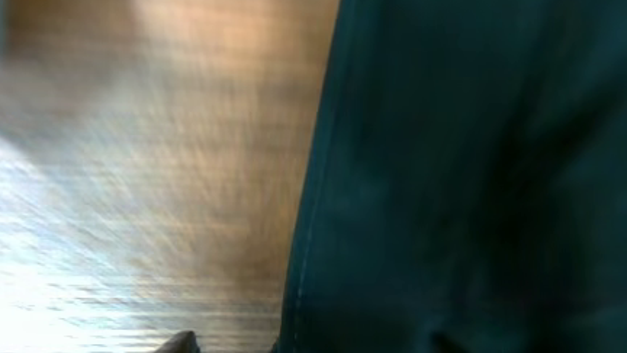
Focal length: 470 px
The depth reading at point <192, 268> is 114 millimetres.
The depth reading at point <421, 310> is 121 millimetres.
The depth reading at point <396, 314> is 120 millimetres.
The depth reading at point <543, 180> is 120 millimetres.
